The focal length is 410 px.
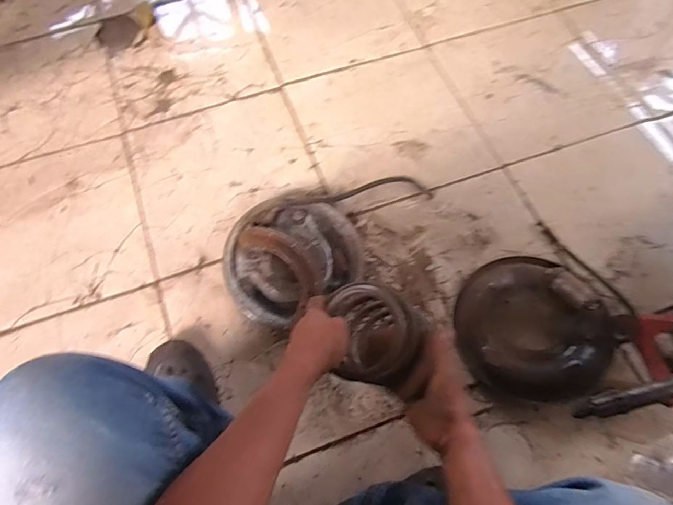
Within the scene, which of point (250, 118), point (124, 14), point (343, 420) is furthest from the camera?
point (124, 14)

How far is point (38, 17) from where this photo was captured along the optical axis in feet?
3.654

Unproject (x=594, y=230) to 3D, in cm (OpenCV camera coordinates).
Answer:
(54.1, -4.7, 91.6)

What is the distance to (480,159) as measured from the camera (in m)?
0.985

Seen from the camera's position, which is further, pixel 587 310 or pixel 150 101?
pixel 150 101

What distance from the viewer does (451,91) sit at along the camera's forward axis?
3.445 ft

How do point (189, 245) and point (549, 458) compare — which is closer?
point (549, 458)

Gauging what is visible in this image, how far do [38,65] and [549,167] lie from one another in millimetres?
1297

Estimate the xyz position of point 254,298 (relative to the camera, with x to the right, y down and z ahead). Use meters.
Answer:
(-0.162, 0.089, 0.791)

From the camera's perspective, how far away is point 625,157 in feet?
3.246

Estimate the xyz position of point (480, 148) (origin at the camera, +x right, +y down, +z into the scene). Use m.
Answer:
(0.335, -0.244, 0.997)

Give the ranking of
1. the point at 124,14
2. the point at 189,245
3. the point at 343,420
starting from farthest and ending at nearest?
1. the point at 124,14
2. the point at 189,245
3. the point at 343,420

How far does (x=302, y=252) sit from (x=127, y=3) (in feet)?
3.130

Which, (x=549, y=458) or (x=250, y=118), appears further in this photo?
(x=250, y=118)

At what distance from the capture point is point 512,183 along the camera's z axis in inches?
38.07

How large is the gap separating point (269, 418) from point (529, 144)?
906 mm

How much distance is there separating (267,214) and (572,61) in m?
0.918

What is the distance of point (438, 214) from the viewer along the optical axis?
91.9cm

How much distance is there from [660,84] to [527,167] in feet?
1.615

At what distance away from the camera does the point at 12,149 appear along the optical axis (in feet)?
3.006

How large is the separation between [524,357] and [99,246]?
0.872 metres

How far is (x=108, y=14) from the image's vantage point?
3.663 feet

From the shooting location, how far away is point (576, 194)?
94.9cm
